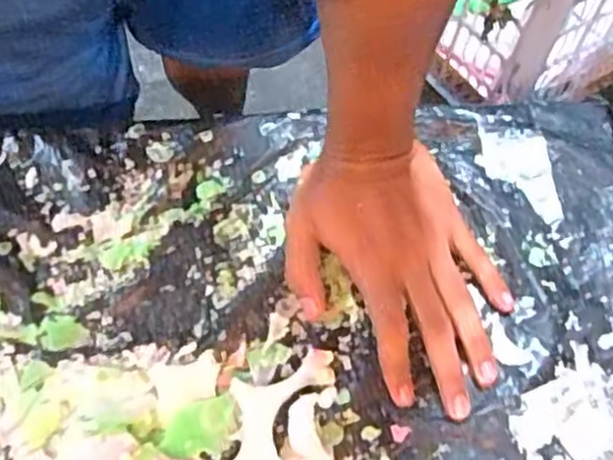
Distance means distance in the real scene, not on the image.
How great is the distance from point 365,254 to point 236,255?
0.308 ft

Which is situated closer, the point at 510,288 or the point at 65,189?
the point at 510,288

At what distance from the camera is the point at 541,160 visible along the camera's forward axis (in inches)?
19.60

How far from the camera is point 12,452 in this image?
45.2 centimetres

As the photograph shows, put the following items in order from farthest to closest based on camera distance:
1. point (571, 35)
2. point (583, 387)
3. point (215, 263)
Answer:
point (571, 35) → point (215, 263) → point (583, 387)

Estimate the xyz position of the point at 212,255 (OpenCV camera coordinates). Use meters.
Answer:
(-0.060, 0.014, 0.491)

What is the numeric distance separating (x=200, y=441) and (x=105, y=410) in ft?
0.190

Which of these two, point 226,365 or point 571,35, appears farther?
point 571,35

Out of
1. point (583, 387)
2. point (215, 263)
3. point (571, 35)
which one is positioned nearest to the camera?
point (583, 387)

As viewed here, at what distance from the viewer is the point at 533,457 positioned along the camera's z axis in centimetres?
42.6

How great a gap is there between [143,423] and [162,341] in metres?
0.048

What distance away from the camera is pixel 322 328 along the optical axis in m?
0.471

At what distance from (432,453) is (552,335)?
103 mm

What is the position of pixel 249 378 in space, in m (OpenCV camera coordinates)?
(-0.032, 0.088, 0.456)

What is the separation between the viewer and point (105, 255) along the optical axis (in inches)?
19.34

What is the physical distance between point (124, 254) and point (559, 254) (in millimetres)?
289

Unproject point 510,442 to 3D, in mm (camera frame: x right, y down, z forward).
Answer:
(122, 123, 431)

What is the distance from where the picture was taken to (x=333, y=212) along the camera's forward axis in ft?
1.492

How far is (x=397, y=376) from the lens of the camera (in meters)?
0.441

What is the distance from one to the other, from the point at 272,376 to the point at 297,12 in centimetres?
43.8

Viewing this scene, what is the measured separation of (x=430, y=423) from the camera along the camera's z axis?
0.441 m

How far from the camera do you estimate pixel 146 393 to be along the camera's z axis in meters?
0.450
